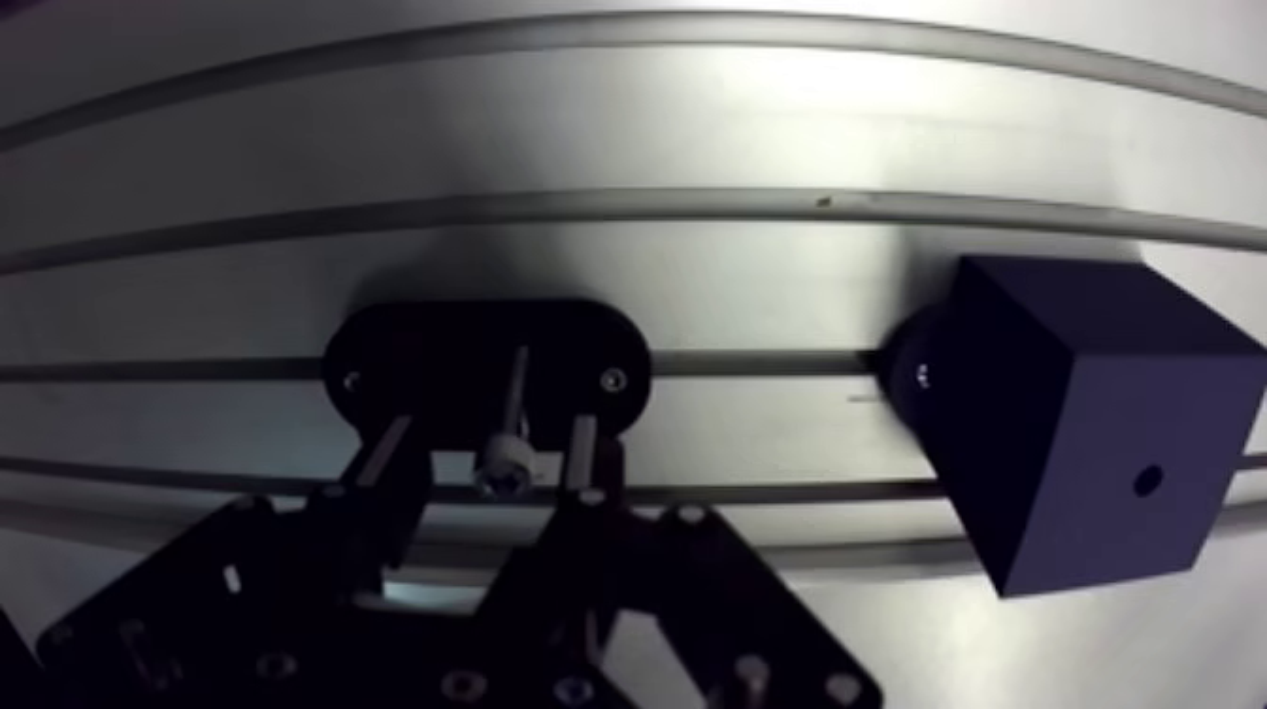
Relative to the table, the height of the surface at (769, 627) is 12.4 centimeters.
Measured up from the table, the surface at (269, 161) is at 0.0 centimeters.
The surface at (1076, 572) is 6.7 centimeters above the table.
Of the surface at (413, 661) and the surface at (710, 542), the surface at (413, 661) is higher.
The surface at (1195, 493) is 6.7 centimeters above the table.
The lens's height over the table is 19.9 centimeters.
